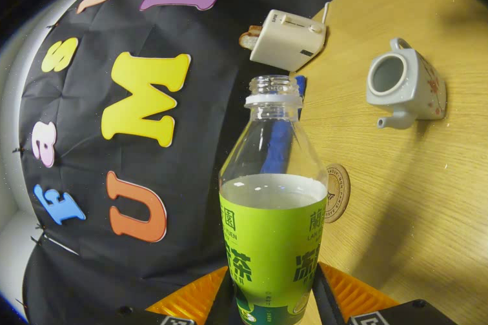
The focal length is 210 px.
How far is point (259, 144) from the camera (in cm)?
9.5
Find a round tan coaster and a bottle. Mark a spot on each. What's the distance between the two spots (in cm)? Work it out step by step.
Round tan coaster: at (337, 173), depth ≈ 28.9 cm
Bottle: at (274, 173), depth ≈ 9.2 cm
Gap across the image ≈ 9.8 cm
Depth gap = 28.9 - 9.2 = 19.7 cm
Distance = √(gap across the image² + depth gap²) = √(9.8² + 19.7²) = 22.0 cm
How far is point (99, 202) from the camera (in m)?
0.62
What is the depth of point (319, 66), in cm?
40.0
